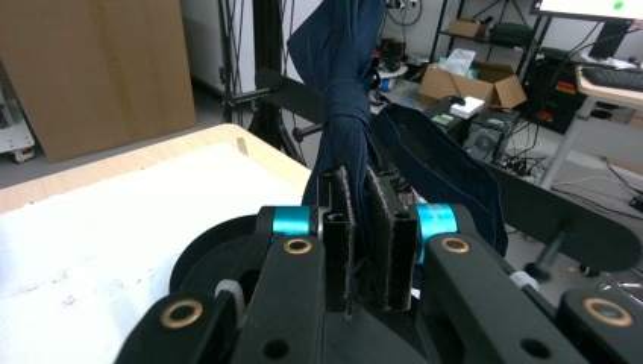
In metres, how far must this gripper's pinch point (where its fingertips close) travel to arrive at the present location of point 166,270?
0.282

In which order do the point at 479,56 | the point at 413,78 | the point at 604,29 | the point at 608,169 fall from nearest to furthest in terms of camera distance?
the point at 604,29 → the point at 608,169 → the point at 479,56 → the point at 413,78

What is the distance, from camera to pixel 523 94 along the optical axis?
239.5 cm

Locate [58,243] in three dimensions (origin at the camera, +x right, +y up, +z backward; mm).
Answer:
(-278, -66, -346)

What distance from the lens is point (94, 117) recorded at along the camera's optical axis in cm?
165.7

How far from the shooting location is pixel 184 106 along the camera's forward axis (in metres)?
1.920

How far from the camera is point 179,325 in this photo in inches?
2.04

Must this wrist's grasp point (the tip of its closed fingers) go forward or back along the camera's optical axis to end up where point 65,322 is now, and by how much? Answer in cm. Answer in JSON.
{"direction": "forward", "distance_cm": 16.3}

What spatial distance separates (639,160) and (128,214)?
1862mm

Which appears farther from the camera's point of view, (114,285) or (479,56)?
(479,56)

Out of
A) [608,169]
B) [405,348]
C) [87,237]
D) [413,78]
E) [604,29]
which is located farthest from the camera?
[413,78]

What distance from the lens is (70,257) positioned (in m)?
0.332

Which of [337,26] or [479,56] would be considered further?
[479,56]

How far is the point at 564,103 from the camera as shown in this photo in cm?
222.8

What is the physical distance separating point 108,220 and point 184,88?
1.682 metres

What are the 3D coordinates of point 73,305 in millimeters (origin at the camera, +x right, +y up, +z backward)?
(-219, -110, -289)

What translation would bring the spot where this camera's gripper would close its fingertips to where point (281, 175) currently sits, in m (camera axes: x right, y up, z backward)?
(-0.070, 0.016, -0.397)

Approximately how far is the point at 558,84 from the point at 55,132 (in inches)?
118.36

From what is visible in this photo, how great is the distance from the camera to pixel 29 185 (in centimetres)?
44.7

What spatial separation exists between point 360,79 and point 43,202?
46.0 cm

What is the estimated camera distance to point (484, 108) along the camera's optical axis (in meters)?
1.631

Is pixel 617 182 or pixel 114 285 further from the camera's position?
pixel 617 182

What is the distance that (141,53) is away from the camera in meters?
1.642

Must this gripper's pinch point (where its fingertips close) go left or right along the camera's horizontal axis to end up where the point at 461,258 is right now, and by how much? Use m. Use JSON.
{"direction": "right", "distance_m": 0.018}

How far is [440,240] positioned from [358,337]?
9.70 inches

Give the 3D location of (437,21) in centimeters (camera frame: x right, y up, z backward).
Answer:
(104.6, 143.3, -294.4)

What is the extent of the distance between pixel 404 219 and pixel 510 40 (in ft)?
9.515
